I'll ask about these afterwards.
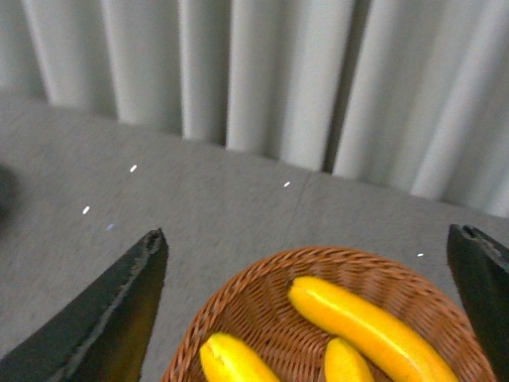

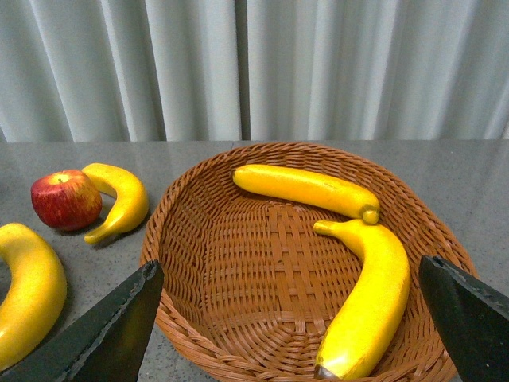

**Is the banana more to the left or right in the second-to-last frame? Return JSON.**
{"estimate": "right"}

